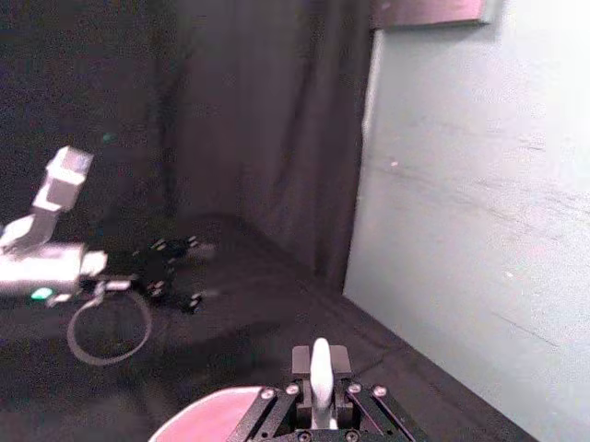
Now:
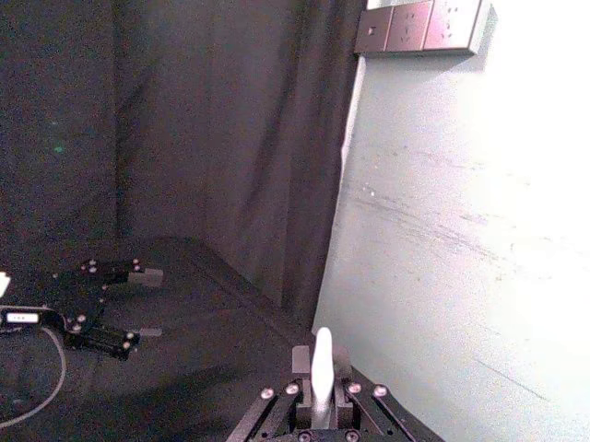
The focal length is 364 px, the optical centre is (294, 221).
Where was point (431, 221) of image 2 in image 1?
[449, 187]
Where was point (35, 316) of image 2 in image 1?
[127, 283]
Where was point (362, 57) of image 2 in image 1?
[378, 32]
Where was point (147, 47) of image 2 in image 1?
[181, 44]
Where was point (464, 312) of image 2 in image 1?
[480, 269]
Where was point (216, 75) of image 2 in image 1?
[243, 62]
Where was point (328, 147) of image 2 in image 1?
[351, 122]
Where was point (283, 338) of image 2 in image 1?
[317, 299]
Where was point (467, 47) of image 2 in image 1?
[478, 18]
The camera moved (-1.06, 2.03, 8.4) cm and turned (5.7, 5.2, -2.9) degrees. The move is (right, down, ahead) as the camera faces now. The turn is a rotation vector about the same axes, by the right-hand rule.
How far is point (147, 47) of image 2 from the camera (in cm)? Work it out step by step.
Match in image 1: (181, 44)
Lens distortion: small
Corrected for the turn = (181, 44) rotated by (-5.7, -5.2, 2.9) degrees = (158, 76)
Parallax in y = 76 - 47 = 29 px
Pixels from centre = 76 - 221 = -145 px
Depth = (focal length * move down - pixels from centre * move ahead) / parallax = (364 * 2.03 - (-145) * 8.4) / 29 = (738.92 - (-1218)) / 29 = 1956.92 / 29 = 67.5 cm
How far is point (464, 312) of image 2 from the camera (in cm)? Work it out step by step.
Match in image 1: (480, 269)
Lens distortion: small
Corrected for the turn = (480, 269) rotated by (-5.7, -5.2, 2.9) degrees = (440, 312)
Parallax in x = 440 - 464 = -24 px
Pixels from centre = 440 - 294 = 146 px
Depth = (focal length * move right - pixels from centre * move ahead) / parallax = (364 * (-1.06) - 146 * 8.4) / (-24) = (-385.84 - 1226.4) / (-24) = -1612.24 / (-24) = 67.2 cm
